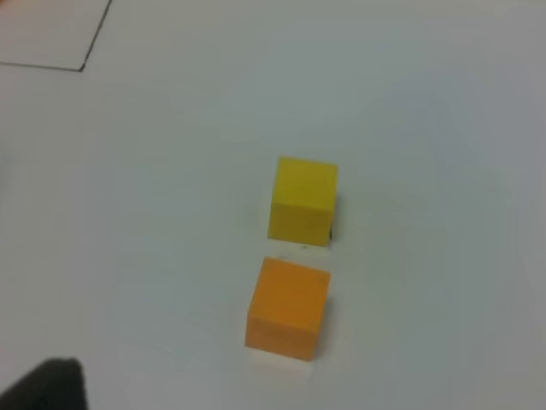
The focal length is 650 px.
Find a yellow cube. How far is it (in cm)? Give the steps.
Position in the image: (303, 197)
Edges: (297, 242), (310, 160)
Span in the image = sqrt((310 - 297)**2 + (242 - 160)**2) = 83 px
Actual span ~ 5.5 cm
Distance = focal length * actual span / span in the image = 650 * 5.5 / 83 = 43.1 cm
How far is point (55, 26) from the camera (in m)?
0.55
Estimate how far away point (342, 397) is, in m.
0.37
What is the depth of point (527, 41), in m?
0.61
